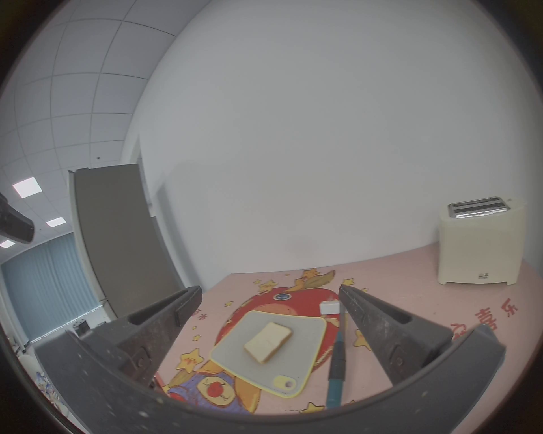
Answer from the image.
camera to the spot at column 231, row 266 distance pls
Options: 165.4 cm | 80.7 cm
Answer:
80.7 cm
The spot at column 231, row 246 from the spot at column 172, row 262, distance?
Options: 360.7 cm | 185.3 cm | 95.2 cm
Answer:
95.2 cm
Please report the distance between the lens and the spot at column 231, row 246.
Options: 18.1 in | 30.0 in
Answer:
30.0 in
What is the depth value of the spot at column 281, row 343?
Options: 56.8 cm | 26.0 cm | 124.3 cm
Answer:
26.0 cm
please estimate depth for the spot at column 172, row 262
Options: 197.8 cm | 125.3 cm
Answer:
125.3 cm
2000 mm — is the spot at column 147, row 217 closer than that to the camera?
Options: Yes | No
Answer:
Yes
